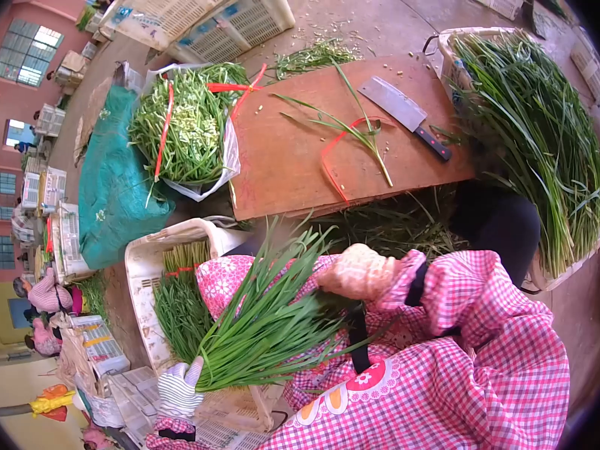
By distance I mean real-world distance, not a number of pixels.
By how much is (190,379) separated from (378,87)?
75.1 centimetres

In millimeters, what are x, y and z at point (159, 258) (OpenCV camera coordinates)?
(-558, 138, 794)

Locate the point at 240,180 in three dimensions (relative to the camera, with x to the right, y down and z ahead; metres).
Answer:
(-0.155, -0.115, 0.579)

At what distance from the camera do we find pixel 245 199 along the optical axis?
22.65 inches

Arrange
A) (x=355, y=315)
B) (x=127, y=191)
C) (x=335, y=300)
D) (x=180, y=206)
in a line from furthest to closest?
1. (x=180, y=206)
2. (x=127, y=191)
3. (x=355, y=315)
4. (x=335, y=300)

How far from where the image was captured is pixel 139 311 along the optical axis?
0.648 meters

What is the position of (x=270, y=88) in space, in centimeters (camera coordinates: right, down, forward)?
(-7.9, -38.6, 56.6)

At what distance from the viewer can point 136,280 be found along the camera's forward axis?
0.679 metres

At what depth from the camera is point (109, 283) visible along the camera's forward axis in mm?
1407

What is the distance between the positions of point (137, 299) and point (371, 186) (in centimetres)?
83.9

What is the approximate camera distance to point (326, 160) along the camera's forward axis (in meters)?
0.510

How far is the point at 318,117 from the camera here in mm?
520

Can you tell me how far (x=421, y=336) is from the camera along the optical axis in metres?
0.322

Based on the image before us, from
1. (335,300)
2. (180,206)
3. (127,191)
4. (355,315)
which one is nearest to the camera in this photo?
(335,300)

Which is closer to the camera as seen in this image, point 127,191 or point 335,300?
point 335,300

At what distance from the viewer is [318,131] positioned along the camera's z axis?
0.517 m

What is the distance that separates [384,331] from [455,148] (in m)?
0.416

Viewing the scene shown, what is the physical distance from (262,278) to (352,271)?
0.551 ft

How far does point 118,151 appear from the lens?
0.641m

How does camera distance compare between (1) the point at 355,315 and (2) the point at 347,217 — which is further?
(2) the point at 347,217

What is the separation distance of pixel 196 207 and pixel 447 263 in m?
0.950

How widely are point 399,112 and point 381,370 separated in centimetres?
50.6

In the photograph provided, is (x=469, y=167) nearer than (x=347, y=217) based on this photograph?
Yes
